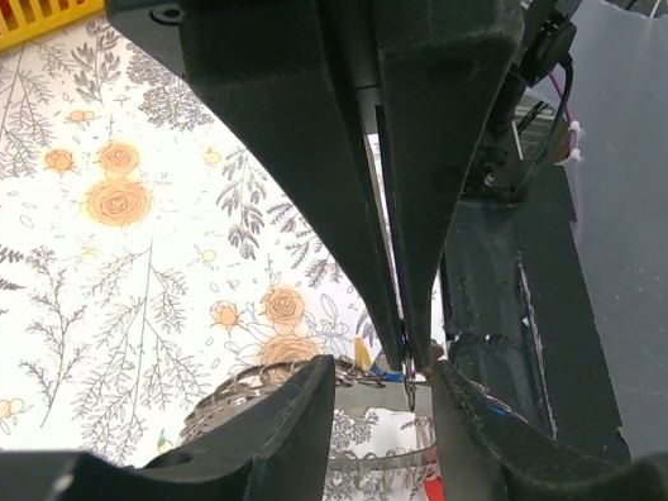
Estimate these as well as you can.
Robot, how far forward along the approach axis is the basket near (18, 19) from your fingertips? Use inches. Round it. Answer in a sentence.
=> The approach-axis offset between the TCP and the basket near (18, 19) is 13 in.
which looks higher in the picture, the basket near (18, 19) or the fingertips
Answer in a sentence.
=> The basket near (18, 19) is higher in the picture.
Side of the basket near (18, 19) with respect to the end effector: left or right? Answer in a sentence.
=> To bring the tool in line with the basket near (18, 19), nudge it left.
